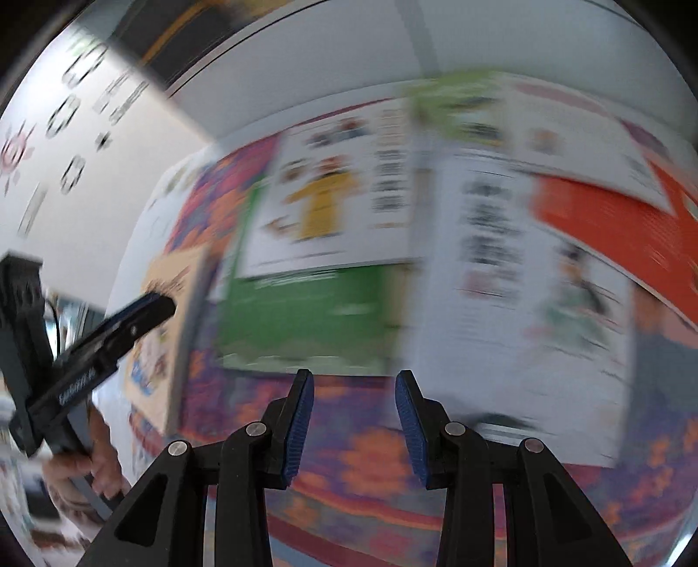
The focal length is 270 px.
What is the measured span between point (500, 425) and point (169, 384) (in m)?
0.304

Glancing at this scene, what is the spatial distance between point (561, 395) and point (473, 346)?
67 millimetres

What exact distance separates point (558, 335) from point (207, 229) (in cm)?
38.9

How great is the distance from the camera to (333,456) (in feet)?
0.547

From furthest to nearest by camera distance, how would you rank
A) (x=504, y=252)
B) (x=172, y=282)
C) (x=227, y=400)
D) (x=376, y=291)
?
(x=172, y=282) → (x=227, y=400) → (x=376, y=291) → (x=504, y=252)

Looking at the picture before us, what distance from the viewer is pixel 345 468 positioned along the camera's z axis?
161mm

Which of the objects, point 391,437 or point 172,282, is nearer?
point 391,437

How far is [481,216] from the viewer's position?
159 millimetres

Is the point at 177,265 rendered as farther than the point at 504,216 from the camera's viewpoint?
Yes

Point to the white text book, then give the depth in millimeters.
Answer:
[514,305], 144 millimeters

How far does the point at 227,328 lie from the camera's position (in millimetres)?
228

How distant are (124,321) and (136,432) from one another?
30.7cm

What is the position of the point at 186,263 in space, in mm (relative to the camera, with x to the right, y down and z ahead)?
(-201, -56, 279)

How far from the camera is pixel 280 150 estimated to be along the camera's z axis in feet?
0.924

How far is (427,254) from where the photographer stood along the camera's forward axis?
169 mm

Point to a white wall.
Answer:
[65,144]

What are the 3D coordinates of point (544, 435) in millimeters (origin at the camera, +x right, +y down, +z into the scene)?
(115, 75, 117)

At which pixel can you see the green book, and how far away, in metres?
(305, 314), 0.201 metres

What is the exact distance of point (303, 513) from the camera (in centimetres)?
16.1

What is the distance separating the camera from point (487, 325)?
0.148m
